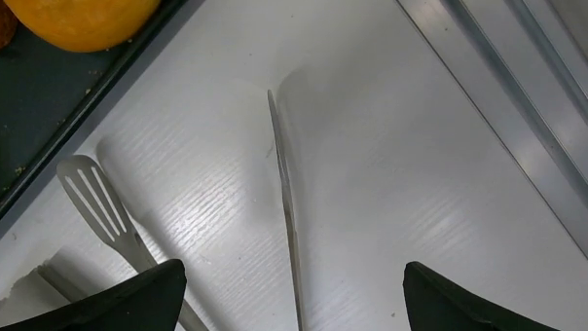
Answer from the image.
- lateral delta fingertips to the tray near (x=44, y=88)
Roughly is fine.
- left 156 millimetres
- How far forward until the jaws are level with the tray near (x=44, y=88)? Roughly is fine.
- 128 millimetres
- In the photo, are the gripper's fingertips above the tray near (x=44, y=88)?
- no
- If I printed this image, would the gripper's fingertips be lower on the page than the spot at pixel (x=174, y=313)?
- no
